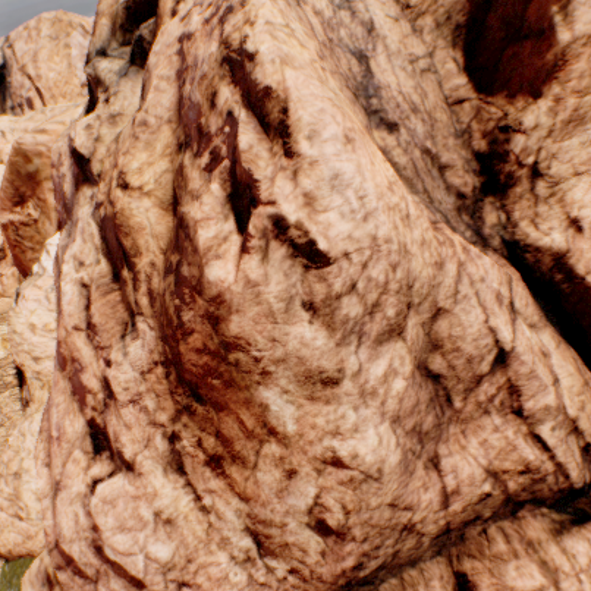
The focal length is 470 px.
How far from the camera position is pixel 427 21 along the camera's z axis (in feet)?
15.3

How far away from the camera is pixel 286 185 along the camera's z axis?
3.32m

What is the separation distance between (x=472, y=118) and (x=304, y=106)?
197 cm

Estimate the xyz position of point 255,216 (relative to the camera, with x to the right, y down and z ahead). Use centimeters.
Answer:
(-28, -54, 339)

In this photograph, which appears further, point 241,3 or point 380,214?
point 241,3

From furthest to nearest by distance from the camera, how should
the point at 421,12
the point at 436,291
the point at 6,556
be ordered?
the point at 6,556 > the point at 421,12 > the point at 436,291

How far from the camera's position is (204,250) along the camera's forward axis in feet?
12.0

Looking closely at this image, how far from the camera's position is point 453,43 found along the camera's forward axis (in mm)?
4665

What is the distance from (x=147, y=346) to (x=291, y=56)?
2.75 m

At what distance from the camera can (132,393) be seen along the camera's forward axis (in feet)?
14.8

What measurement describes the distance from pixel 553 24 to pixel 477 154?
1.05 meters

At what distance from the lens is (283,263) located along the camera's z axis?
3.34 meters

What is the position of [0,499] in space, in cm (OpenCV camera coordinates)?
(-467, 324, 705)

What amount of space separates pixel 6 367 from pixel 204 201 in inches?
295

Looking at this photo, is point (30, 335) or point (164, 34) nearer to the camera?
point (164, 34)

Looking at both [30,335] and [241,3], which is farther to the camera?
[30,335]

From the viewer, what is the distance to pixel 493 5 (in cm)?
438

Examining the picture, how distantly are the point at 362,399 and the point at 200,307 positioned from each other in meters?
1.46

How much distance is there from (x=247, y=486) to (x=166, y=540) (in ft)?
3.83

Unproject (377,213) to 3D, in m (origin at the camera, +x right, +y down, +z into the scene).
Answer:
(0.57, -0.55, 3.37)

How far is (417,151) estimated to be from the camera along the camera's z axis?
14.2ft

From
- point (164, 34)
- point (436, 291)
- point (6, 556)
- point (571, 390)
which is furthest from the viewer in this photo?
point (6, 556)

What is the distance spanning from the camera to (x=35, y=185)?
10.1 m
